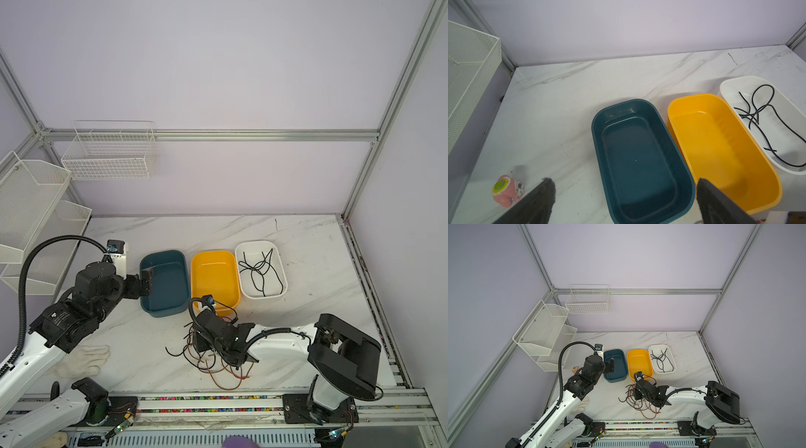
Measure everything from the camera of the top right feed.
Prompt: depth from camera for the pink toy at (x=506, y=190)
Response: 27.4 cm

Prompt: distance from camera to the spot at (x=585, y=208)?
Response: 30.6 cm

Prompt: Quick one: the spot at (x=698, y=74) or the spot at (x=595, y=174), which is farther out from the camera?
Response: the spot at (x=698, y=74)

Prompt: Is it the spot at (x=636, y=32) or the blue bin at (x=639, y=157) that's closer to the camera?
Response: the blue bin at (x=639, y=157)

Prompt: Give the depth of the spot at (x=535, y=218) relative to the camera.
Response: 7.8 cm

